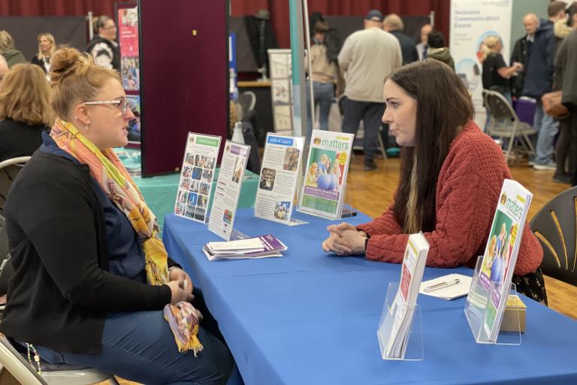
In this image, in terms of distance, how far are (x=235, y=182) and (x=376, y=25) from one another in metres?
5.43

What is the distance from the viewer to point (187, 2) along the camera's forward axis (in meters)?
3.23

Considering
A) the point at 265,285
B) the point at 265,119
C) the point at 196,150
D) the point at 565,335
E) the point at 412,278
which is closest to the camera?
the point at 412,278

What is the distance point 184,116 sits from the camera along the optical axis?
3342mm

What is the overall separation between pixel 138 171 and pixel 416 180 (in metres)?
1.74

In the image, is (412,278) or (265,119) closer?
(412,278)

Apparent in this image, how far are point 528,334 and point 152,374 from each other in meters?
0.86

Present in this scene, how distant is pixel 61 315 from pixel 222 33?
2.04 metres

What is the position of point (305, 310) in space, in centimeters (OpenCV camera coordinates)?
(4, 25, 155)

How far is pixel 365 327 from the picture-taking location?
144 centimetres

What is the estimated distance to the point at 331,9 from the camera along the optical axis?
33.9ft

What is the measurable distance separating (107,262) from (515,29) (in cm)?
868

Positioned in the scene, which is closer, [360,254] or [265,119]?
[360,254]

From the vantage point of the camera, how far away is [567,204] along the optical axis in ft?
6.82

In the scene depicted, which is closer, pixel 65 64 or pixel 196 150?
pixel 65 64

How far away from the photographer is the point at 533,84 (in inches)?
279

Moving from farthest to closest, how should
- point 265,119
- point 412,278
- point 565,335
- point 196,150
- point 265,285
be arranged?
point 265,119
point 196,150
point 265,285
point 565,335
point 412,278

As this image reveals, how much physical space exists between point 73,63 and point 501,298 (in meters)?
1.16

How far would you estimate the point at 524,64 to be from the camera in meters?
7.76

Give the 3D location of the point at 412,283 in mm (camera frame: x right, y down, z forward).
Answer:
(203, 149, 1180)

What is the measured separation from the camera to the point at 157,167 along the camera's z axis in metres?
3.30

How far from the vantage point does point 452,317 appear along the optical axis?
1.50 metres

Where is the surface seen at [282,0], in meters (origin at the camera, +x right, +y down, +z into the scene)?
(-0.09, -2.67, 10.02)
